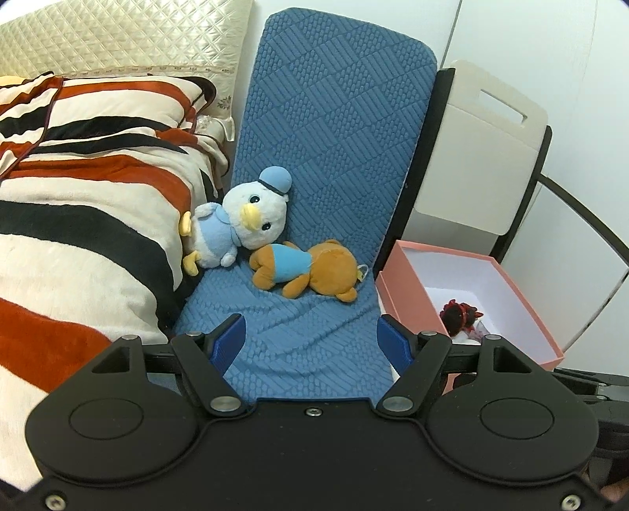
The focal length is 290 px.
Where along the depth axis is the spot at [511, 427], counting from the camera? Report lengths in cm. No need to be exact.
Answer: 4
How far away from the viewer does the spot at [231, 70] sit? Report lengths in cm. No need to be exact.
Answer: 93
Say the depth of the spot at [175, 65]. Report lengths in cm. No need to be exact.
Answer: 85
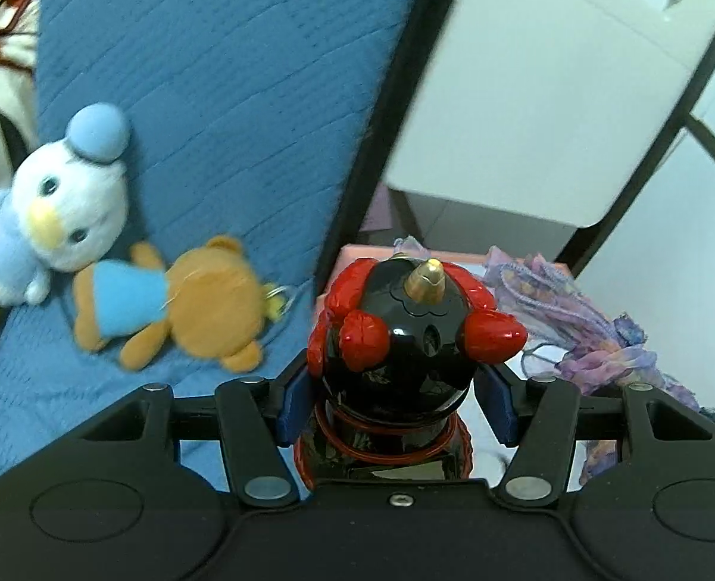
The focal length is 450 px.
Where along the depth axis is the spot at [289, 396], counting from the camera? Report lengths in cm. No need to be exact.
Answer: 11
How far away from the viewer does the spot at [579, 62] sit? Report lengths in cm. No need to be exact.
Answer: 36
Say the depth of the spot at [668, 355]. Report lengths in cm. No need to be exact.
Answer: 48
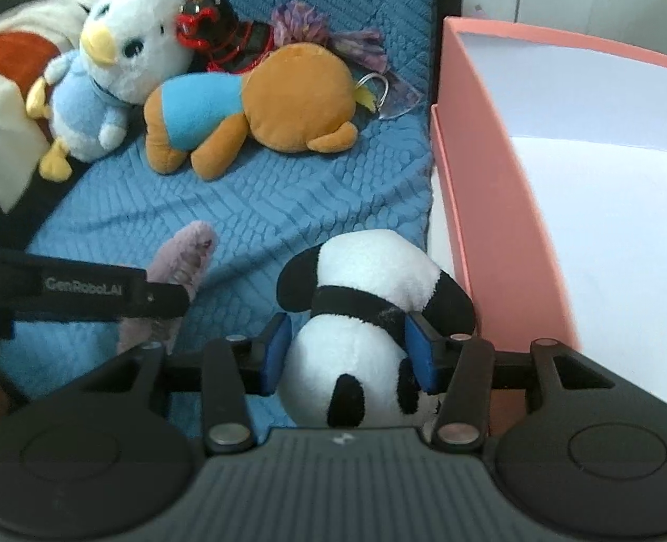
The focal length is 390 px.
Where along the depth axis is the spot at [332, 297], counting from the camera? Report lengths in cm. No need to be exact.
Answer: 13
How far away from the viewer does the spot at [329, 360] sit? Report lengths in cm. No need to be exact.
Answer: 11
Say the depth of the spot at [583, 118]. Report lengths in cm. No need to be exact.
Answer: 32
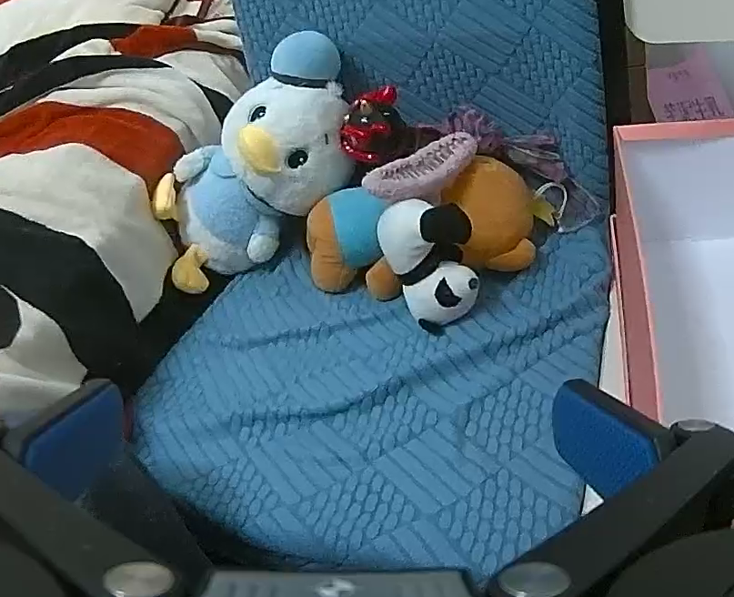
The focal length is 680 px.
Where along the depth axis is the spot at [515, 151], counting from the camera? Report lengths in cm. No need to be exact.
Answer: 61
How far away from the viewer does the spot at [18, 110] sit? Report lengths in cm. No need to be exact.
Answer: 69
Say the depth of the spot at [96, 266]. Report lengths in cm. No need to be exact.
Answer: 55
